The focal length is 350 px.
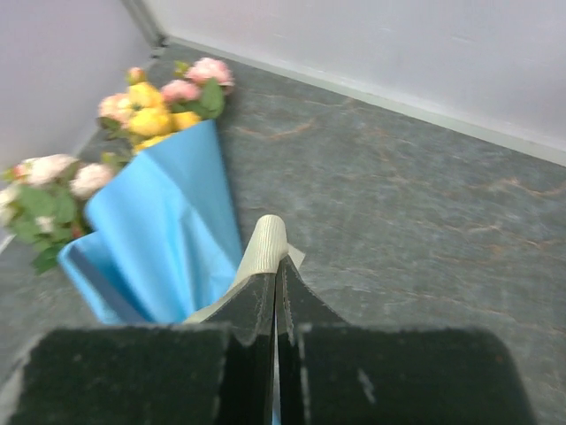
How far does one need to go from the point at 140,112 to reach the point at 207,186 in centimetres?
13.8

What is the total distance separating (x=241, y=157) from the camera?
51.5cm

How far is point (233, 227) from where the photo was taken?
1.454 ft

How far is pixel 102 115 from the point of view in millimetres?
543

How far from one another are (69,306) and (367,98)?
0.518 meters

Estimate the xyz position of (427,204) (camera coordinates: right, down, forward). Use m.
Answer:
(0.183, -0.012, 0.430)

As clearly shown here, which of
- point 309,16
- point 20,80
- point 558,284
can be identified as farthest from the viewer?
point 20,80

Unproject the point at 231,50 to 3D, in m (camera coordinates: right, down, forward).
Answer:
(-0.089, -0.290, 0.612)

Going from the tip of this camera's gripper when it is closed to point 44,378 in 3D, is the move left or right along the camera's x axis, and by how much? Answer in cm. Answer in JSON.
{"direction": "left", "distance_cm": 1.9}

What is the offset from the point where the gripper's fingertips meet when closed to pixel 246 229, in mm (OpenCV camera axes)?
(-45, 1, 318)

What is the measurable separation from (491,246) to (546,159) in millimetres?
138

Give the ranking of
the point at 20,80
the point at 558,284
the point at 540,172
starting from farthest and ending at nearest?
the point at 20,80 > the point at 540,172 > the point at 558,284

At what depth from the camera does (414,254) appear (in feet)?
1.343

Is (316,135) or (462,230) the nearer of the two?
(462,230)

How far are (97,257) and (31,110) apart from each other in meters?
0.343

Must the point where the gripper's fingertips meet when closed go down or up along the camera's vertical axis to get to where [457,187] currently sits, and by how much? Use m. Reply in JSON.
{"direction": "up", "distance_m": 0.053}

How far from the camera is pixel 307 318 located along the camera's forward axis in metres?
0.081

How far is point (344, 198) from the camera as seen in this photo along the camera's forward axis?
0.456 metres

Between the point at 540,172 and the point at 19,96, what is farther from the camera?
the point at 19,96

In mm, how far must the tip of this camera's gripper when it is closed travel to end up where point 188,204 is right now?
271

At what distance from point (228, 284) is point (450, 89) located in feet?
1.229

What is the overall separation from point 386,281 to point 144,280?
27.6 cm

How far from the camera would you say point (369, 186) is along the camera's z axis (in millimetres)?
455

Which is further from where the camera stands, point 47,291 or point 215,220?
point 47,291

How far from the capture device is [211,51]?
0.629 meters

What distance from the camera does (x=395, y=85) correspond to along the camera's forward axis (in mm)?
486

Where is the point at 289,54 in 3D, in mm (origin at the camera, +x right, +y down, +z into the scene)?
(13, -253, 548)
